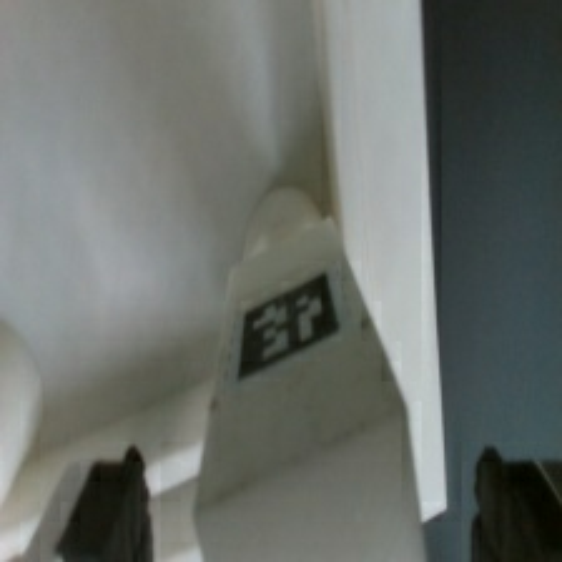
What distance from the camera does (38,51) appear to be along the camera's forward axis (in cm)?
13.1

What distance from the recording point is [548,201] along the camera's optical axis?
0.517ft

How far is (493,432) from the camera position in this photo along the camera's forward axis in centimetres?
17.7

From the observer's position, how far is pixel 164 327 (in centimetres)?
15.3

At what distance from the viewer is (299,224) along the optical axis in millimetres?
143

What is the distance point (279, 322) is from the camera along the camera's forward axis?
0.090m

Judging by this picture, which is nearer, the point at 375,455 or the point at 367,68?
the point at 375,455

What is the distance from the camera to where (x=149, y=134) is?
0.139m

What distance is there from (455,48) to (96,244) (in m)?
0.136

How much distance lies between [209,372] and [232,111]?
0.058 metres

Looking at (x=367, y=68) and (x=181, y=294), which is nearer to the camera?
(x=367, y=68)

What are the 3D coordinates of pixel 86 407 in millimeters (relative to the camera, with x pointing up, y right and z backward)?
(-29, -78, -157)

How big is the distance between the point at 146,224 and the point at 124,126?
0.067 feet

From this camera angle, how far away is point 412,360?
0.135 m

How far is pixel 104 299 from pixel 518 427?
0.177m

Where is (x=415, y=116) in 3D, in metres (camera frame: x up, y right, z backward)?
(0.027, 0.039, -0.119)

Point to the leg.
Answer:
(307, 377)
